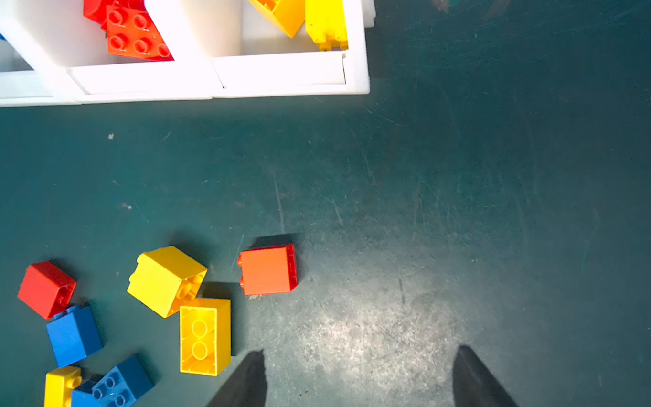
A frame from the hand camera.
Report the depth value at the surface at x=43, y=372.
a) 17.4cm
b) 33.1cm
b)
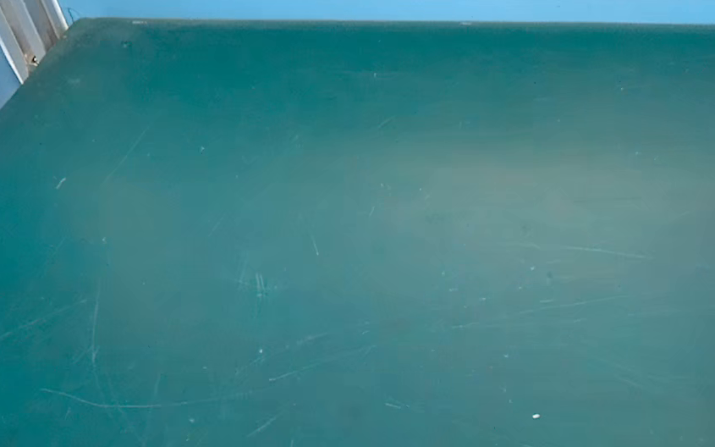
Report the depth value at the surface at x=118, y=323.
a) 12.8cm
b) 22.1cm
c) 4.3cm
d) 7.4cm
b)
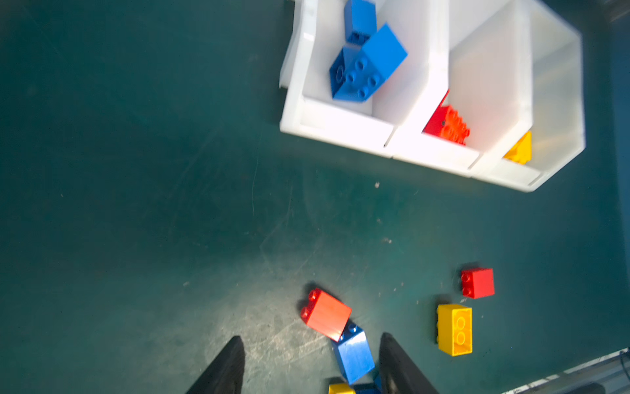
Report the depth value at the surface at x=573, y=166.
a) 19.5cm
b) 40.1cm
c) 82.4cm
b)
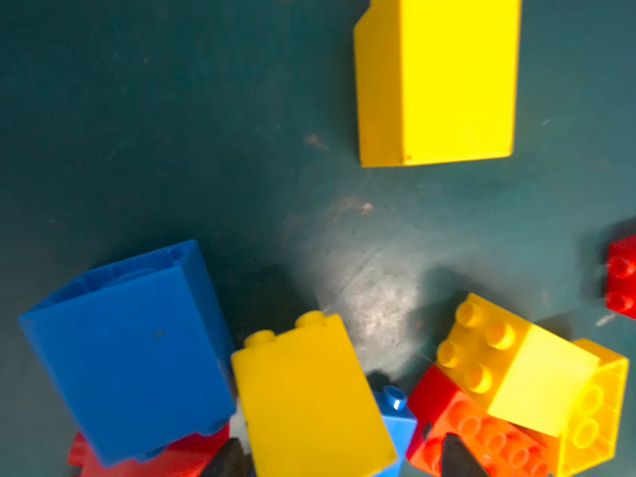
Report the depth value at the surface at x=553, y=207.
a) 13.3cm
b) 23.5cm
a)
